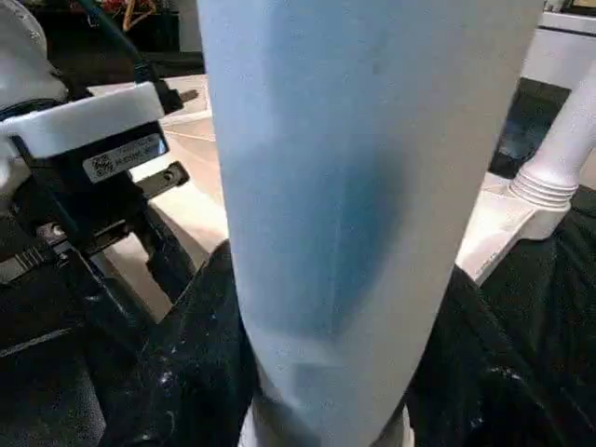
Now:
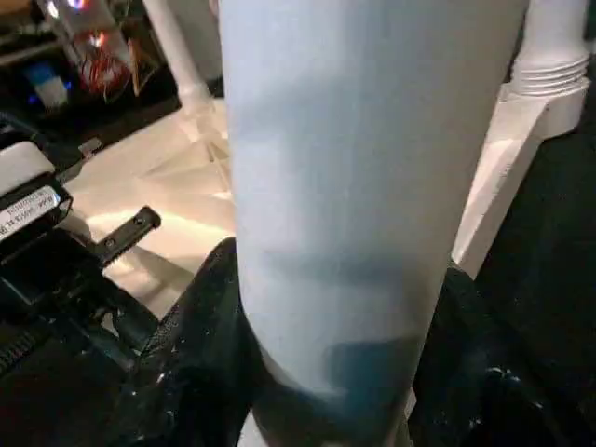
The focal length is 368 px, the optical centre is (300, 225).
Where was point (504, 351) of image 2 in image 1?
on the gripper
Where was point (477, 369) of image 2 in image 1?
on the gripper
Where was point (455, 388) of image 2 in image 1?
on the gripper
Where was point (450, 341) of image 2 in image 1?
on the gripper
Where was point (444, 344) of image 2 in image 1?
on the gripper
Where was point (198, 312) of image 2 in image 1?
on the gripper
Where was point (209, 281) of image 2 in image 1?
on the gripper
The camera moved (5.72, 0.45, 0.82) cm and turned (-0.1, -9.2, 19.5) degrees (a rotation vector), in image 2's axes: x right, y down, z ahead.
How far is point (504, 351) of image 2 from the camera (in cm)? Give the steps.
Match in image 1: it moves with the camera, so can't triangulate
Depth by eye ~ 6.2 cm
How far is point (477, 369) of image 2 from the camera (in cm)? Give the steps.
Match in image 1: it moves with the camera, so can't triangulate
Depth by eye ~ 6.2 cm
